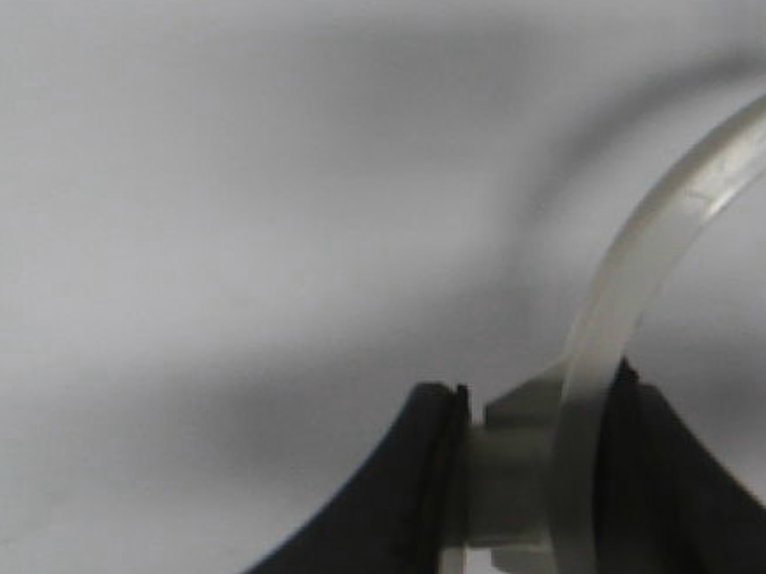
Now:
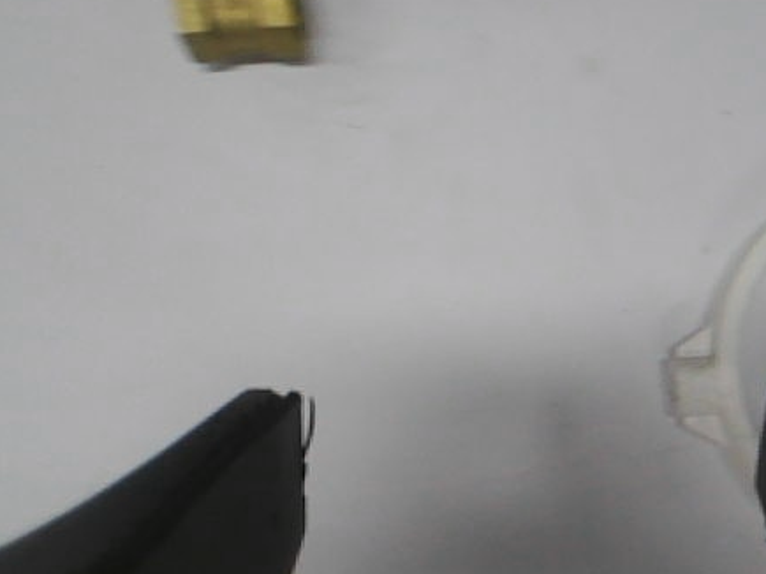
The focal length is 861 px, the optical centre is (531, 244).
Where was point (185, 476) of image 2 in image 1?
on the gripper
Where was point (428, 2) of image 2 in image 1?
out of view
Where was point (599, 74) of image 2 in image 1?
out of view
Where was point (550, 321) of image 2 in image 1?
out of view
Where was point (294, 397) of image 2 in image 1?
on the gripper
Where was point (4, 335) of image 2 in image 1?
[262, 260]
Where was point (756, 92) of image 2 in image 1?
out of view
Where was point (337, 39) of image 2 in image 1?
out of view
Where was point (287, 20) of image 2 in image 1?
out of view
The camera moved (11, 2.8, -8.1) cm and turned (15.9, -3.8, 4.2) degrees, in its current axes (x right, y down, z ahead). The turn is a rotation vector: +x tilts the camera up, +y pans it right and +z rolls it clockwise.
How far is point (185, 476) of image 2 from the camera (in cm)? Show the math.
In image 1: it moves with the camera, so can't triangulate
Estimated depth ≈ 8.8 cm
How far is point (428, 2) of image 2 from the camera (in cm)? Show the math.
In image 1: out of view, so can't triangulate
Estimated depth ≈ 27.3 cm
